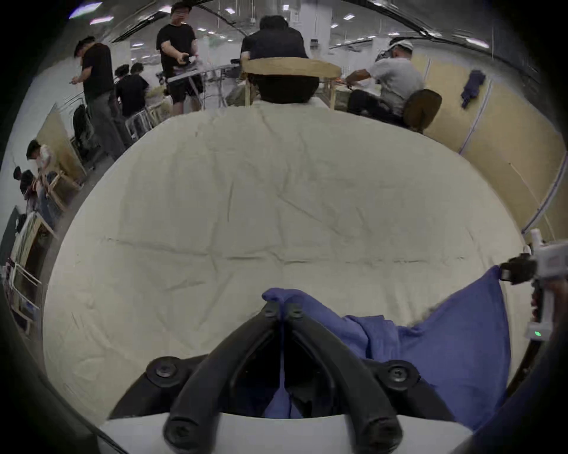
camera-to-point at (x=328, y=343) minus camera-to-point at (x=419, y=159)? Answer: around -35.3 cm
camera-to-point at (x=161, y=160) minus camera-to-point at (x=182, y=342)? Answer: around 20.0 cm
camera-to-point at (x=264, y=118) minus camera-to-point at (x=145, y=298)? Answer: around 33.9 cm
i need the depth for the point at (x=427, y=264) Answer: around 19.6 cm
